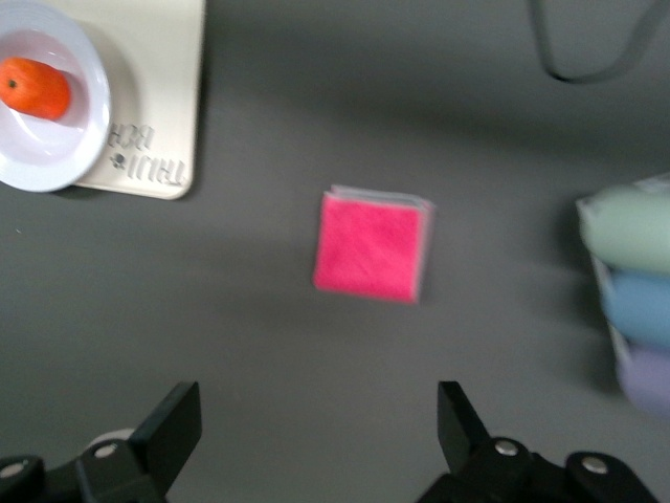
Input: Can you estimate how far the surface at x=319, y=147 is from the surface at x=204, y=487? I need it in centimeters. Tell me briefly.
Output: About 48.9 centimetres apart.
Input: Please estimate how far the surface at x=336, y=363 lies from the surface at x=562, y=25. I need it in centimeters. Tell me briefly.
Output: Roughly 45.0 centimetres.
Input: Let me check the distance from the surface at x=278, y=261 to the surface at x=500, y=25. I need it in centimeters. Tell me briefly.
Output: About 35.8 centimetres.
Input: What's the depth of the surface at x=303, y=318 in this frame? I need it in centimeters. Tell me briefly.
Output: Somewhere near 50.4 centimetres.
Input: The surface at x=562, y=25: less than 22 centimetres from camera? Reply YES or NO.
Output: NO
